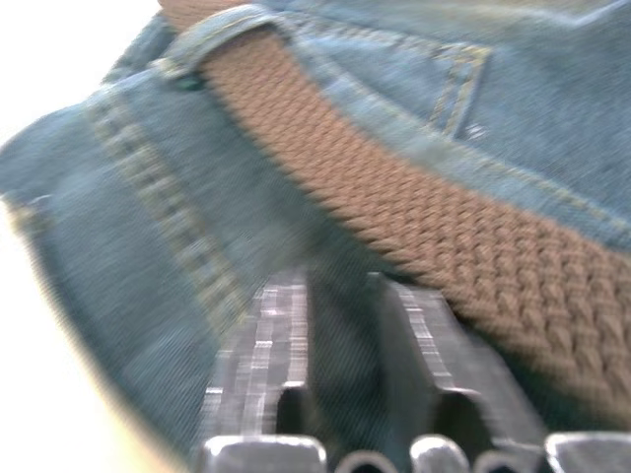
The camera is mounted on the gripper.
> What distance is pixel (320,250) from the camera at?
10.6 cm.
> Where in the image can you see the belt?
(444,227)
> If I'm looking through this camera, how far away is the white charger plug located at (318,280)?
This photo doesn't show any white charger plug.
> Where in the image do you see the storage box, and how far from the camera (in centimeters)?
This photo doesn't show any storage box.
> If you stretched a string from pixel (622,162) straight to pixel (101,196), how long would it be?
15.6 cm.
